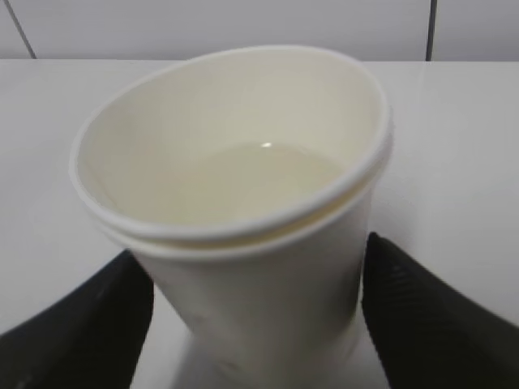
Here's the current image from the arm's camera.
**Question:** Give the distance from the end effector fingertips to the cup at x=244, y=242.
**Answer:** Approximately 0.051 meters

